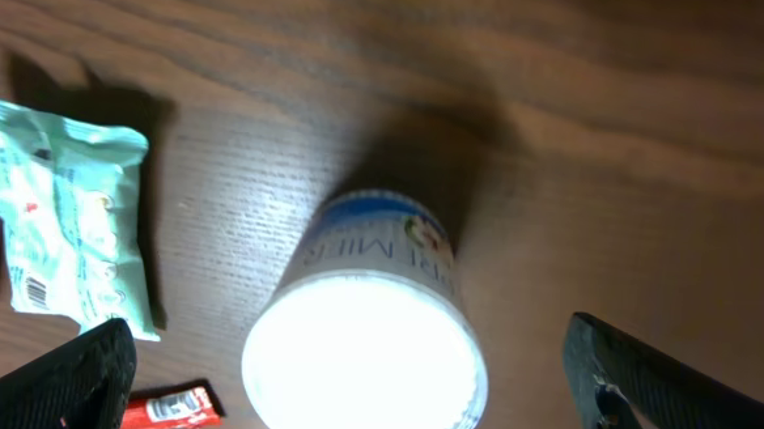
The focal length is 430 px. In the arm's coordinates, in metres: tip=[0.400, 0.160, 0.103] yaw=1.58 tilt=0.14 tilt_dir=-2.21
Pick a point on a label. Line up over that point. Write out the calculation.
Label: at (373, 233)
Where the gripper would land: (355, 268)
Gap right in the image: about 0.005 m
Gap up in the image: about 0.001 m
Image right, in the arm's axes = (cos(yaw), sin(yaw)) = (cos(1.58), sin(1.58)) = (-0.009, 1.000)
Image up, in the arm's axes = (-sin(yaw), cos(yaw)) = (-1.000, -0.009)
Move = gap right * image right + gap up * image up = 0.005 * (-0.009, 1.000) + 0.001 * (-1.000, -0.009) = (-0.001, 0.005) m
Goal = tip + move = (0.400, 0.160) + (-0.001, 0.005) = (0.399, 0.165) m
Length of the move = sqrt((-0.001)^2 + 0.005^2) = 0.005 m
Lined up to begin with (within 0.02 m)? 0.005 < 0.02, so yes
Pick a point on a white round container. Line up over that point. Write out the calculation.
White round container: at (364, 362)
Where the gripper would land: (355, 268)
Gap right in the image: about 0.004 m
Gap up in the image: about -0.030 m
Image right, in the arm's axes = (cos(yaw), sin(yaw)) = (cos(1.58), sin(1.58)) = (-0.009, 1.000)
Image up, in the arm's axes = (-sin(yaw), cos(yaw)) = (-1.000, -0.009)
Move = gap right * image right + gap up * image up = 0.004 * (-0.009, 1.000) + (-0.030) * (-1.000, -0.009) = (0.030, 0.004) m
Goal = tip + move = (0.400, 0.160) + (0.030, 0.004) = (0.430, 0.164) m
Length of the move = sqrt(0.030^2 + 0.004^2) = 0.030 m
Lined up to begin with (within 0.02 m)? 0.030 >= 0.02, so no
